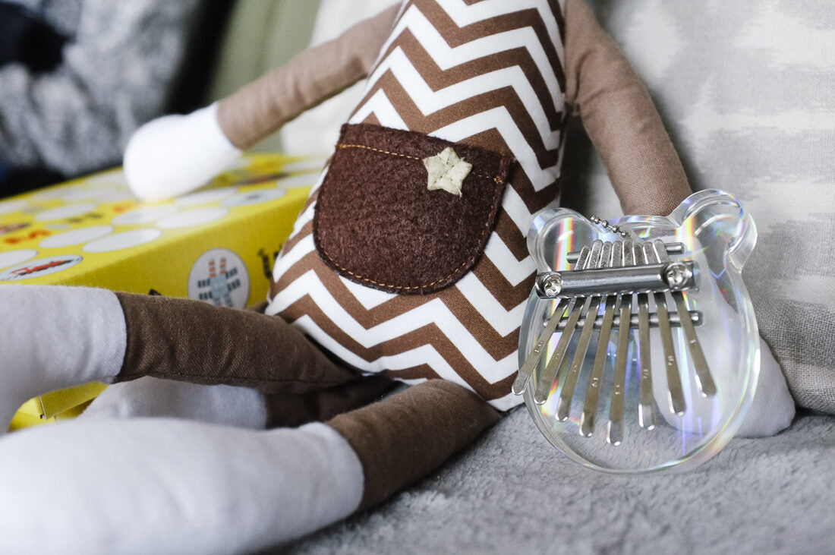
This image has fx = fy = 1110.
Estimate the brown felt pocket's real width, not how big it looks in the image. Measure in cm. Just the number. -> 9.0
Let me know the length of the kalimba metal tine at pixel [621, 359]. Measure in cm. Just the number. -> 8.5
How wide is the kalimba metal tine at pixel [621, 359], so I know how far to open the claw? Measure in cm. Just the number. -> 0.6
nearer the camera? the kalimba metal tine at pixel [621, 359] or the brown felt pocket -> kalimba metal tine
